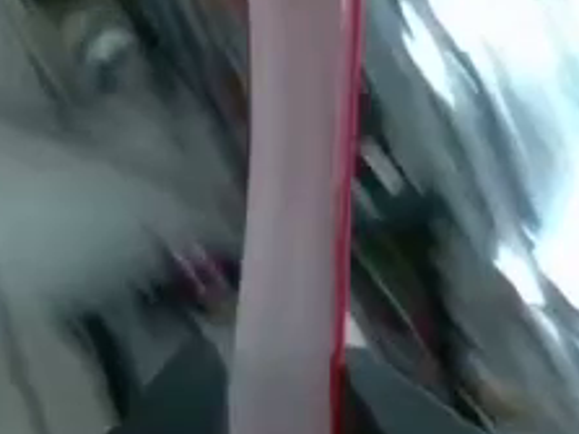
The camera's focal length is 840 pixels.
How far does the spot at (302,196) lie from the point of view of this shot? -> ~0.09 m
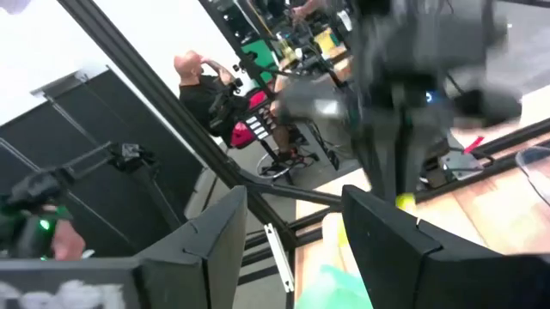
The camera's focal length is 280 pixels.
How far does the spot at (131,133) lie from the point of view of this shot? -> ~3.14 m
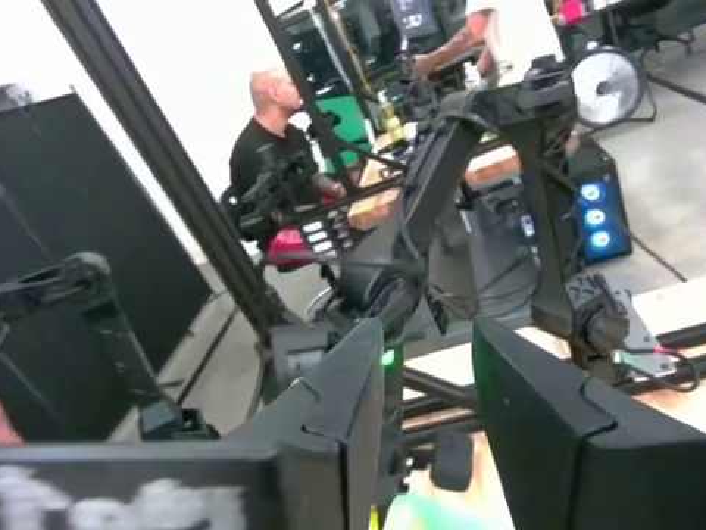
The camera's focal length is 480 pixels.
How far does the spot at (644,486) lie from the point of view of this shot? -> ~0.05 m
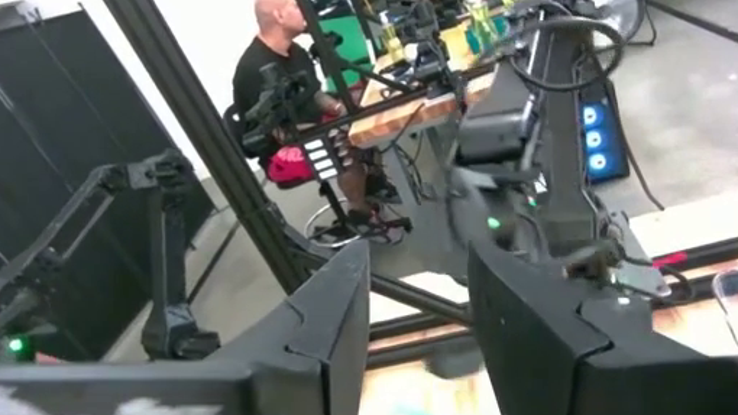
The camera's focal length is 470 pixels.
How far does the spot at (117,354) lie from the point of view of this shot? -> ~2.80 m
